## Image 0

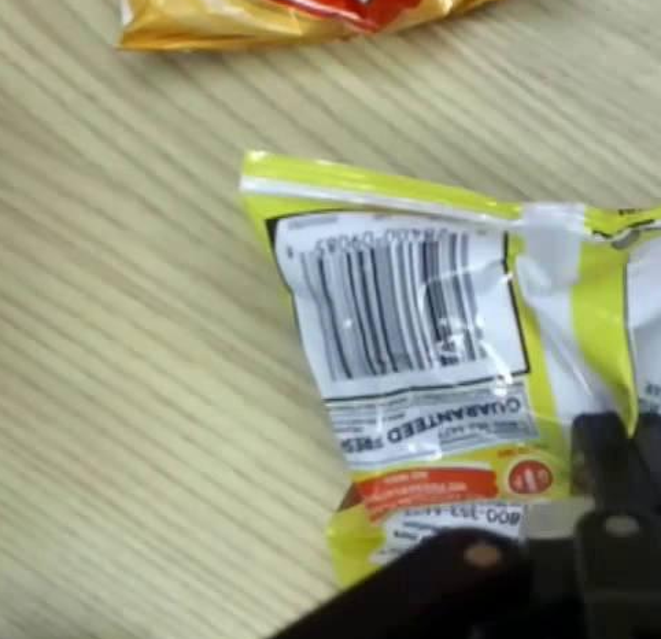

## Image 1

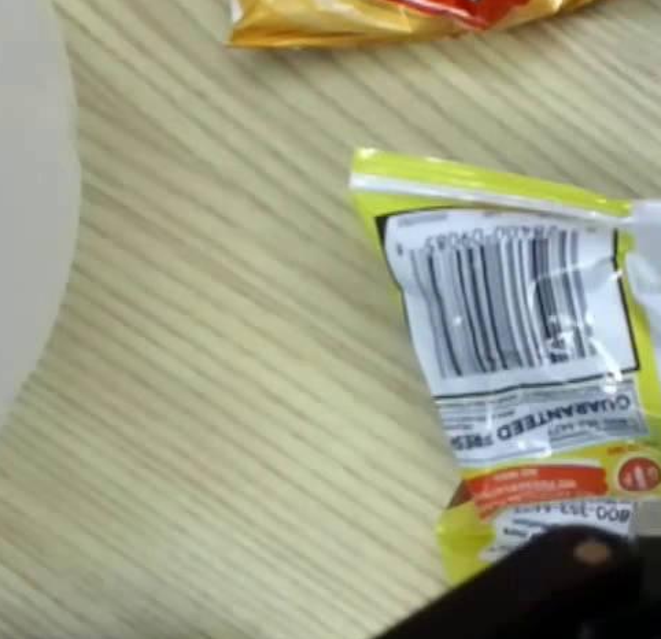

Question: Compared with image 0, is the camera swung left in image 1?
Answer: yes

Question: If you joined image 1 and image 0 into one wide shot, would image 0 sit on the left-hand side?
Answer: no

